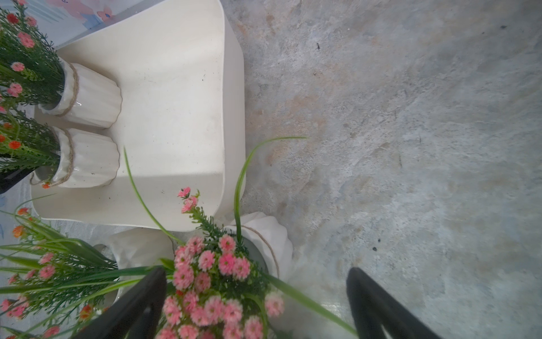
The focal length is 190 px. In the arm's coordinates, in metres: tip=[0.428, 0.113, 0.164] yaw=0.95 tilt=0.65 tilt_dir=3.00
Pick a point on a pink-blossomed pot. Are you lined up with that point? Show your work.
Pink-blossomed pot: pixel (270, 231)
Where the gripper would land if lowered vertically: (301, 225)
Error right in the image ≈ -0.026 m
Error up in the image ≈ 0.001 m
Image right, in the arm's axes = (cos(yaw), sin(yaw)) = (cos(0.95), sin(0.95)) = (0.582, 0.813)
Image up, in the arm's axes = (-sin(yaw), cos(yaw)) = (-0.813, 0.582)
Move = error right * image right + error up * image up = -0.026 * (0.582, 0.813) + 0.001 * (-0.813, 0.582) = (-0.016, -0.021) m
Goal = tip + move = (0.428, 0.113) + (-0.016, -0.021) = (0.412, 0.092) m
Distance to move = sqrt((-0.016)^2 + (-0.021)^2) = 0.026 m
Lined up (within 0.02 m)? 0.026 >= 0.02, so no
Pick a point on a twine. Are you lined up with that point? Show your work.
Twine: pixel (63, 180)
Where the gripper would land if lowered vertically: (301, 225)
Error right in the image ≈ -0.340 m
Error up in the image ≈ 0.053 m
Image right, in the arm's axes = (cos(yaw), sin(yaw)) = (cos(0.95), sin(0.95)) = (0.582, 0.813)
Image up, in the arm's axes = (-sin(yaw), cos(yaw)) = (-0.813, 0.582)
Move = error right * image right + error up * image up = -0.340 * (0.582, 0.813) + 0.053 * (-0.813, 0.582) = (-0.241, -0.246) m
Goal = tip + move = (0.428, 0.113) + (-0.241, -0.246) = (0.187, -0.133) m
Distance to move = sqrt((-0.241)^2 + (-0.246)^2) = 0.344 m
Lined up (within 0.02 m)? 0.344 >= 0.02, so no
